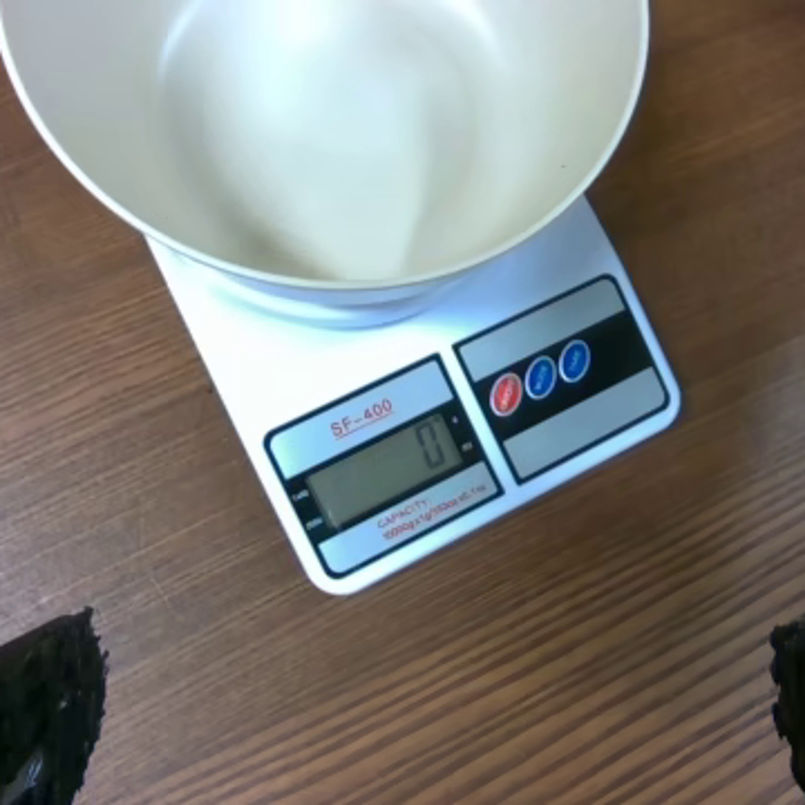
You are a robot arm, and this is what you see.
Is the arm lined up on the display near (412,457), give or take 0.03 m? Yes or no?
No.

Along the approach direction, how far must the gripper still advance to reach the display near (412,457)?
0.150 m or so.

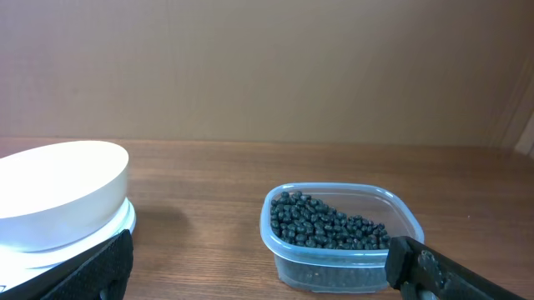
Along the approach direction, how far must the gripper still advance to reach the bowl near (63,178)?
0.249 m or so.

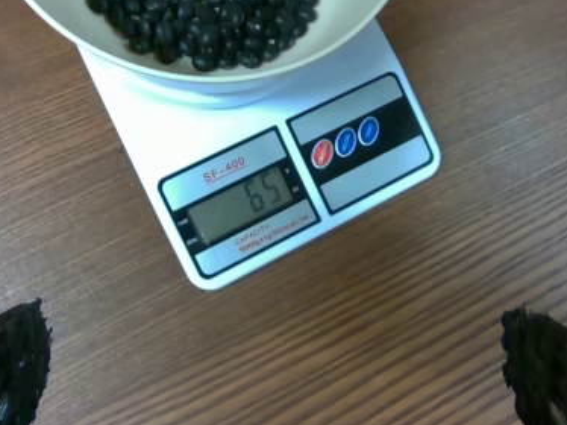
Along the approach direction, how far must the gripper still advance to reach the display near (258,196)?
0.149 m or so.

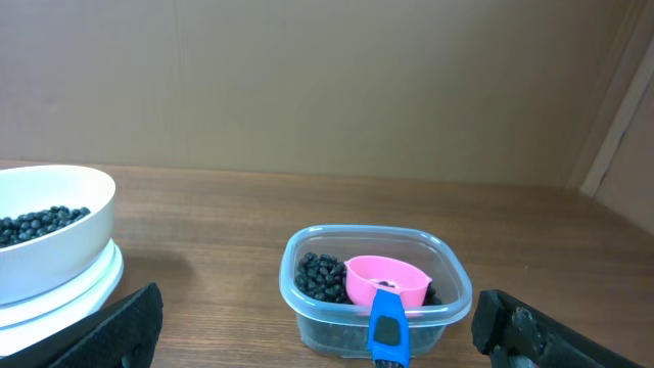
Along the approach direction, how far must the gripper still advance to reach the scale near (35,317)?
0.127 m or so.

